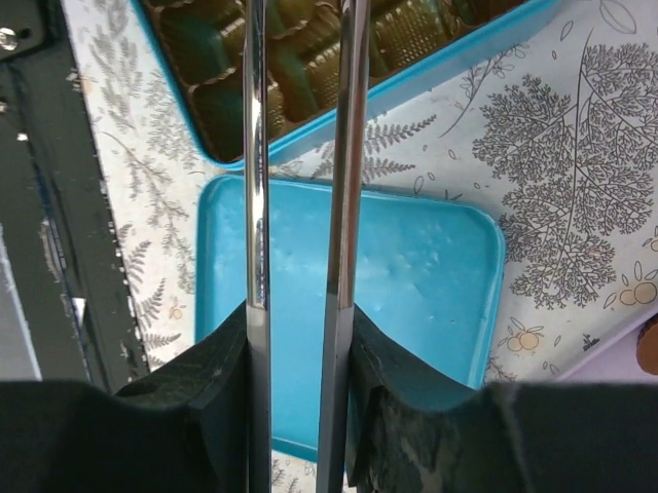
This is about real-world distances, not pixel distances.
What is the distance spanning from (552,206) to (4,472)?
0.249 metres

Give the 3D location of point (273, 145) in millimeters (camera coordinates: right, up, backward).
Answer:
(-27, 48, -211)

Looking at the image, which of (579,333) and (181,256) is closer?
(579,333)

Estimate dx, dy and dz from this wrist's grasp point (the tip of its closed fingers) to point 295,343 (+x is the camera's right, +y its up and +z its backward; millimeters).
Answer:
(-13, -44, -143)

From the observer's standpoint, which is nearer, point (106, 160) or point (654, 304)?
point (654, 304)

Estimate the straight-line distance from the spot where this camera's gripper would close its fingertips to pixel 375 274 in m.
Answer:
0.122

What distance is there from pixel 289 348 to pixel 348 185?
0.711ft

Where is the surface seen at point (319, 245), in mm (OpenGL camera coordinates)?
(-7, 0, -273)

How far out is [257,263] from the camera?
9.6 centimetres

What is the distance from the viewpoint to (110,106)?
0.299 m

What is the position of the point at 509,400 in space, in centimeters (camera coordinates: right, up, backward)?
(1.3, -1.1, -3.4)

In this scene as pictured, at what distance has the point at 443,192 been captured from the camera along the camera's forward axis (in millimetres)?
248

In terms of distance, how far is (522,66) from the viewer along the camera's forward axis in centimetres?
22.4

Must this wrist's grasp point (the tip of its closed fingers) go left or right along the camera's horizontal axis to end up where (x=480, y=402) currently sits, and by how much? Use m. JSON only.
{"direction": "right", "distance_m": 0.022}

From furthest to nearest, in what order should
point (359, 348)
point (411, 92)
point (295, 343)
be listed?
point (295, 343), point (411, 92), point (359, 348)

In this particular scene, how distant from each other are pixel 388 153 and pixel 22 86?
0.277 m

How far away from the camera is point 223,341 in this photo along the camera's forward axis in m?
0.099

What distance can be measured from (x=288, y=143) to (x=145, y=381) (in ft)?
0.508

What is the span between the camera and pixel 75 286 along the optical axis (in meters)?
0.341

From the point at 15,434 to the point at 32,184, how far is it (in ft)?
1.218

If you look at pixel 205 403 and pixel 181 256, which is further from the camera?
pixel 181 256

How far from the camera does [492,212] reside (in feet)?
0.796

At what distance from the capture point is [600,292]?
0.774ft

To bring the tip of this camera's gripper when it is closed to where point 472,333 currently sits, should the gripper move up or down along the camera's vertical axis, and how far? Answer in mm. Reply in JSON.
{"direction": "down", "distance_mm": 29}

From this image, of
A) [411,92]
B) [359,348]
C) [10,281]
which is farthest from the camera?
[10,281]

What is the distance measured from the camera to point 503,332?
255mm

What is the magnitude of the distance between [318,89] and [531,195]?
12.8 centimetres
